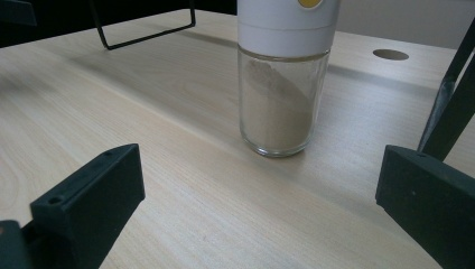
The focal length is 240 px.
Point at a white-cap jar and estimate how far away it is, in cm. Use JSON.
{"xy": [286, 26], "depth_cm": 11.3}
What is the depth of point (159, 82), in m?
0.253
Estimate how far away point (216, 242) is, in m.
0.115
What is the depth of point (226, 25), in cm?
43.0
